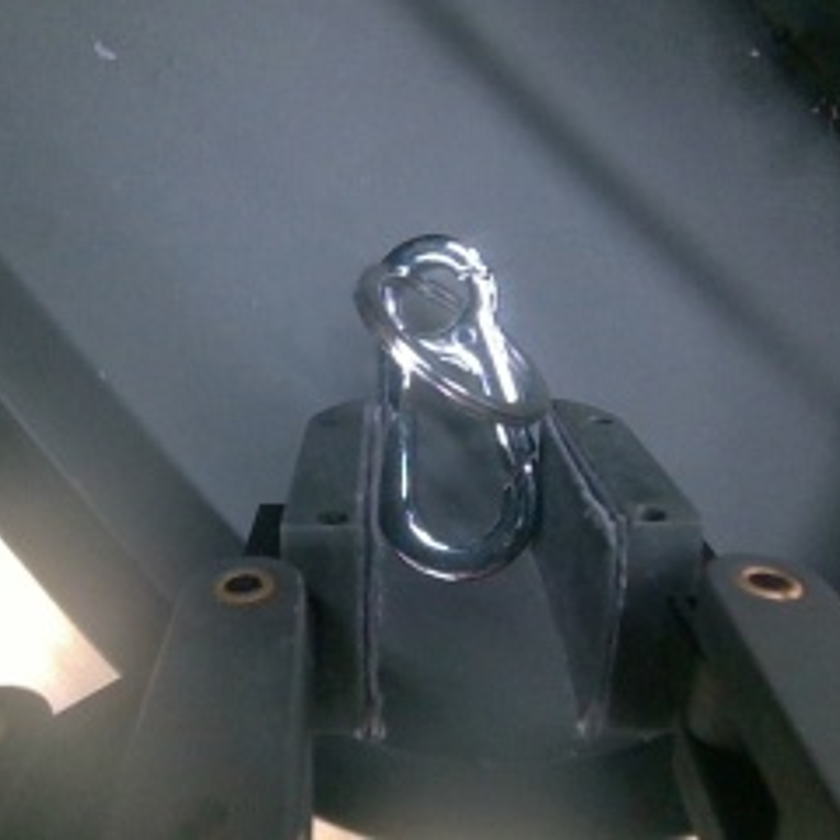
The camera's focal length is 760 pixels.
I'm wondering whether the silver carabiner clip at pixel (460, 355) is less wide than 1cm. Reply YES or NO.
NO
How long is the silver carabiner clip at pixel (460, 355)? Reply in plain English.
close to 5.0cm
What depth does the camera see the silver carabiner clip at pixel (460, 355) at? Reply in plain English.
It's about 10.7cm away.
